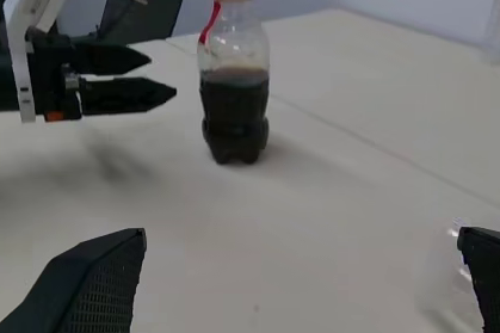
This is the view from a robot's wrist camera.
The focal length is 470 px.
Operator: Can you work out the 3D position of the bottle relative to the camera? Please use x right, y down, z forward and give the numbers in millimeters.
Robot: (-17, -123, 372)
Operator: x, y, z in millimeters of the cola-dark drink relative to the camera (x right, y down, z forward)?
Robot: (-18, -87, 382)
